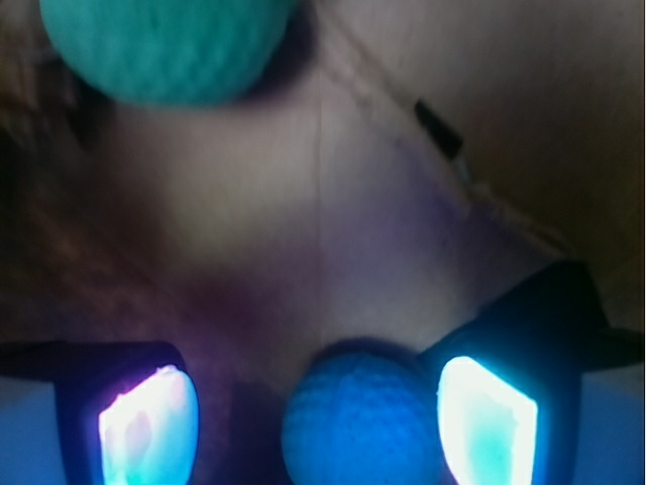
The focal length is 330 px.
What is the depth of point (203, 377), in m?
0.11
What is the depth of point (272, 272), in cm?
9.4
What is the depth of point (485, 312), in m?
0.09
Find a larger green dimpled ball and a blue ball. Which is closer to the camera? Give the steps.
Larger green dimpled ball: at (167, 45), depth ≈ 4.3 cm
Blue ball: at (352, 419), depth ≈ 7.4 cm
Comparison: 4.3 < 7.4
Closer: larger green dimpled ball
